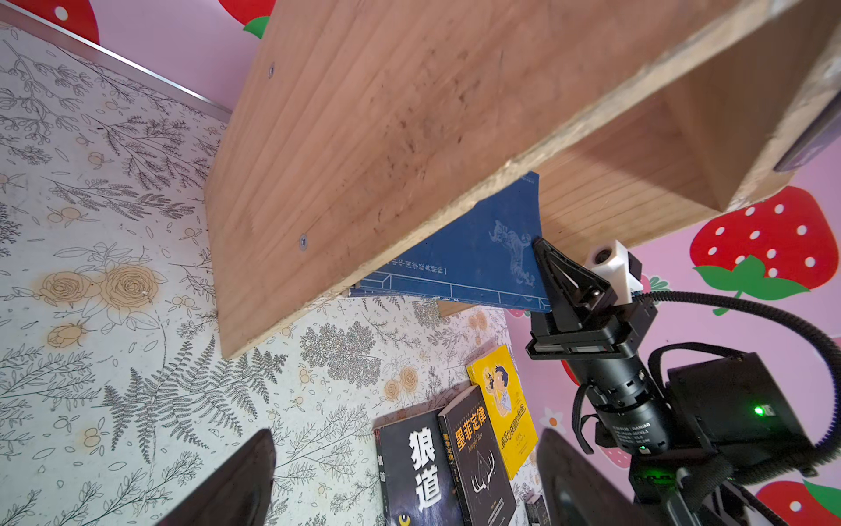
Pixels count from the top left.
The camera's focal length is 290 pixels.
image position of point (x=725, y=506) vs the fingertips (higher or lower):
lower
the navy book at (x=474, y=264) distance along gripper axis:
13.2 cm
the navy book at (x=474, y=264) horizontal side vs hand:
right
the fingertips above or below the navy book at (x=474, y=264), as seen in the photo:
below
